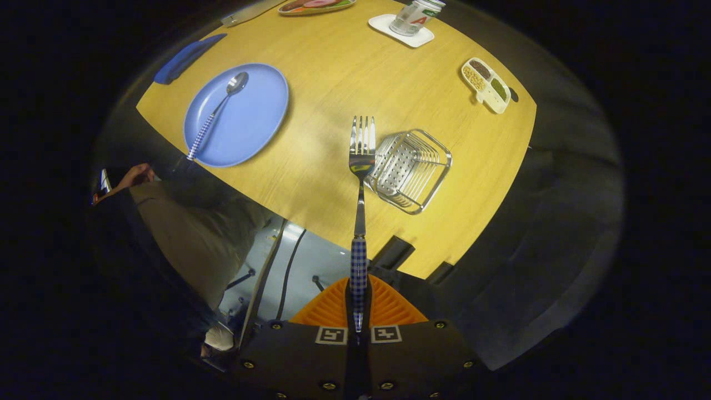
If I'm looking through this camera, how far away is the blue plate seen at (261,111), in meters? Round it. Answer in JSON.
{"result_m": 0.22}
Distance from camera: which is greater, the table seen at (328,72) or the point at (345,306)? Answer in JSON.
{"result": "table seen at (328,72)"}
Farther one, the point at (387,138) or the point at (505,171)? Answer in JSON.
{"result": "point at (505,171)"}
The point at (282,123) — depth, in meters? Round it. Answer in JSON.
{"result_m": 0.24}
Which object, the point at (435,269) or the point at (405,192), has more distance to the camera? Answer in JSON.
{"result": "point at (435,269)"}
